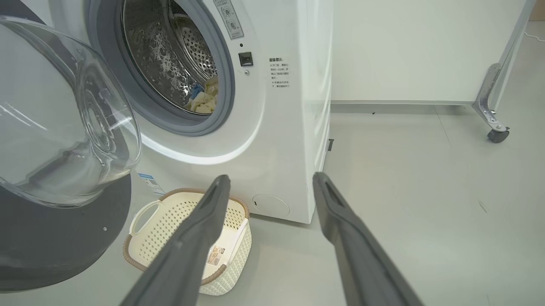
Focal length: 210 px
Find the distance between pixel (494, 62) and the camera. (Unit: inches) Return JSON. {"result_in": 29.0}
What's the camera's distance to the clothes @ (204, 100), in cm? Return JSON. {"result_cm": 62.0}
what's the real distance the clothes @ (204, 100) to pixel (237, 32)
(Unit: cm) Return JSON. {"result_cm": 33.8}
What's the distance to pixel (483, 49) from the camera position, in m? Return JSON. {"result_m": 0.721}
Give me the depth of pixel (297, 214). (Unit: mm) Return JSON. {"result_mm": 568}
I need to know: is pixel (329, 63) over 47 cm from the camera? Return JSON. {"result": true}
